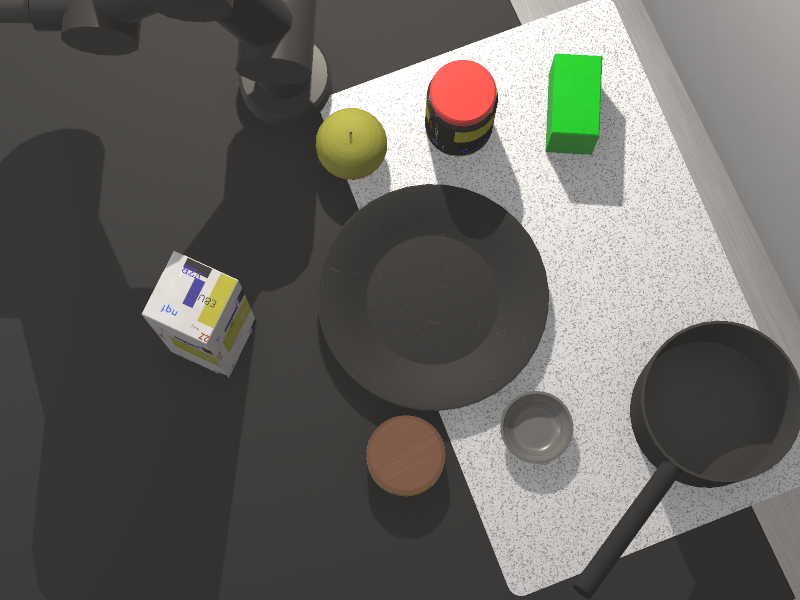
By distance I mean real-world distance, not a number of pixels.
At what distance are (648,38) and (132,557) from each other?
1250mm

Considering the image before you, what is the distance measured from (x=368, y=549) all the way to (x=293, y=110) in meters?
0.49

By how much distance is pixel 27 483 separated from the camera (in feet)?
5.52

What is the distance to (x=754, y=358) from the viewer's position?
1.70 m

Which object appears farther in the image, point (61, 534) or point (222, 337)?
point (61, 534)

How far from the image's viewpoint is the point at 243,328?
5.442 ft

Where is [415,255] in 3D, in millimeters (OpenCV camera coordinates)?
(17, -50, 1732)

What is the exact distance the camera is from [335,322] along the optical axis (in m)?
1.70

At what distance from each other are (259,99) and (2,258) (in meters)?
0.34

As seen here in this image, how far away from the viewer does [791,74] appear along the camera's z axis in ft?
6.57

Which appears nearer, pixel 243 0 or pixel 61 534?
pixel 243 0

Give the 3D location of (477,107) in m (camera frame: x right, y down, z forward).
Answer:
(0.083, -0.206, 1.650)

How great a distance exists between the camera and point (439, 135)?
1.71m

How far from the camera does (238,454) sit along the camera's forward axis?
168.9 centimetres

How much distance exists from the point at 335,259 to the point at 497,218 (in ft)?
0.61

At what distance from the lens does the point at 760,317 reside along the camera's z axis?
235.6 cm
